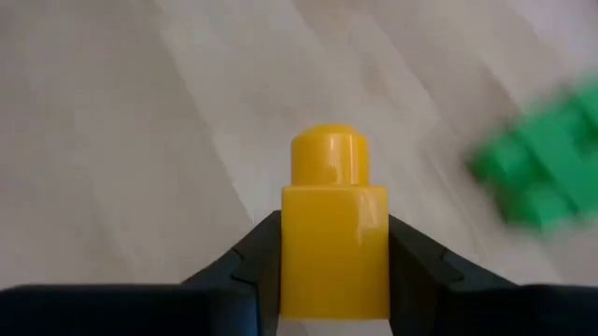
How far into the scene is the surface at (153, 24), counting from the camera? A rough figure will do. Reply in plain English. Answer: Around 21 centimeters.
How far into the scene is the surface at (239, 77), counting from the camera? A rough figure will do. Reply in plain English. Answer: Around 20 centimeters.
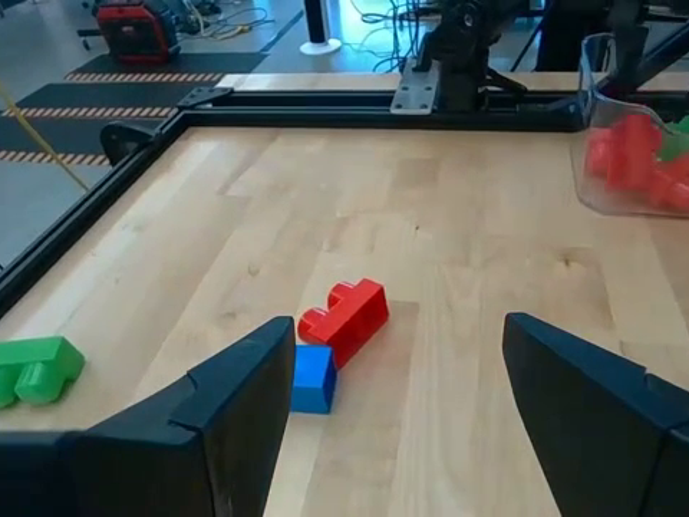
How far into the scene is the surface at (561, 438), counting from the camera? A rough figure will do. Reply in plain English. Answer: Around 8 centimeters.
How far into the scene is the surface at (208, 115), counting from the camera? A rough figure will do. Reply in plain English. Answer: Around 64 centimeters.
